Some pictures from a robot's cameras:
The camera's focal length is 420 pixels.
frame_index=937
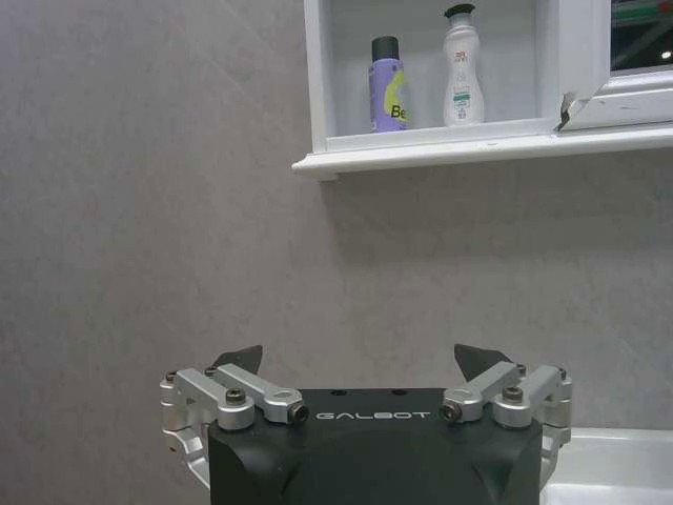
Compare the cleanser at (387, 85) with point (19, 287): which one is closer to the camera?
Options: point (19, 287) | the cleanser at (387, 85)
the cleanser at (387, 85)
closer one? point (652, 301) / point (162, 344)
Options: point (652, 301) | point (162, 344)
point (652, 301)
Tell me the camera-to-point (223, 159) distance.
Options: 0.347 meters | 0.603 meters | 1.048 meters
0.603 meters
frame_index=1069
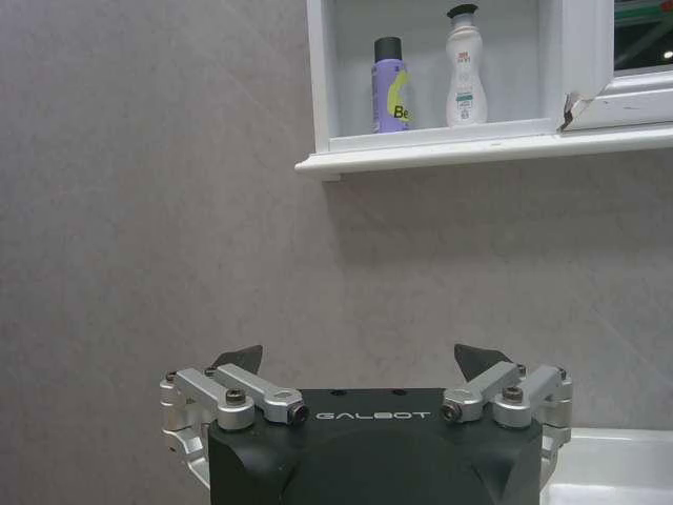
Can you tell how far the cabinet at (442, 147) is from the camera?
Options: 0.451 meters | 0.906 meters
0.451 meters
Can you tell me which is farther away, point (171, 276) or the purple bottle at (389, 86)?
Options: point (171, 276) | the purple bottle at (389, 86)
point (171, 276)
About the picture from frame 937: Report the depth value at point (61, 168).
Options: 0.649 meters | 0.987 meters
0.649 meters
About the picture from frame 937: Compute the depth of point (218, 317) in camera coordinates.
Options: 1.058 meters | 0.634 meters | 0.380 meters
0.634 meters
